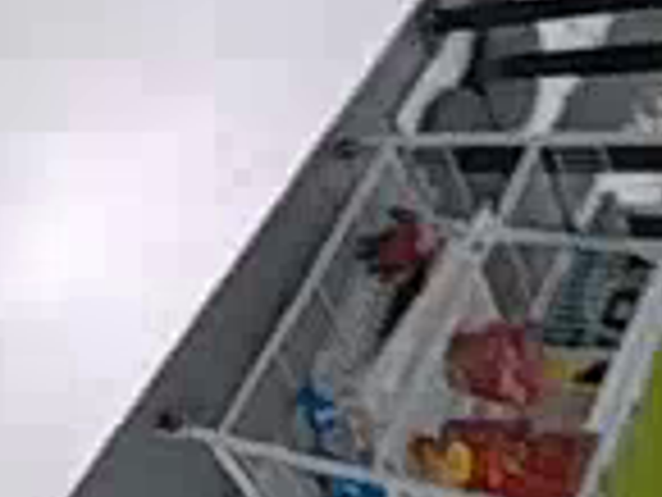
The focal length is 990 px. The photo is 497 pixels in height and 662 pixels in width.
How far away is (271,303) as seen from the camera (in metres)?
1.842

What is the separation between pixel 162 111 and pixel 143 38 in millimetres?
31

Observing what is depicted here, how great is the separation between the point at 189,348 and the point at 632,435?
0.683 meters

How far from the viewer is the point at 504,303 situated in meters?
2.383

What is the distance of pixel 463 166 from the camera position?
7.365 ft

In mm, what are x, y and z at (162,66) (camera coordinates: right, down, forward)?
(-70, -76, 410)

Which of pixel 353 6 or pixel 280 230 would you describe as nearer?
pixel 353 6

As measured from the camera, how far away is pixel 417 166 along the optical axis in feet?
7.080

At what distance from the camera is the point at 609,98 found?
119.49 inches

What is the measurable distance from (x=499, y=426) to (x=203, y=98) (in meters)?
1.180

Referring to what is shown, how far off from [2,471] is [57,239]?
0.296 feet

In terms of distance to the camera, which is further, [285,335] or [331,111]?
[285,335]

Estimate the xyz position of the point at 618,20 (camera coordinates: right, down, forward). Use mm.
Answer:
(792, -650, 3143)

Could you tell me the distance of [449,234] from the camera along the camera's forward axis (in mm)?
2135

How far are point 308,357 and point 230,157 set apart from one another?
144.5cm

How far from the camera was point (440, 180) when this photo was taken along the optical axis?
2.247 meters

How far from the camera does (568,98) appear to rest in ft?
9.343

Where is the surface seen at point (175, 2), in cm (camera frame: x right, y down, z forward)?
(-6.5, -10.2, 41.4)

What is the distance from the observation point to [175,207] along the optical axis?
41.8 cm
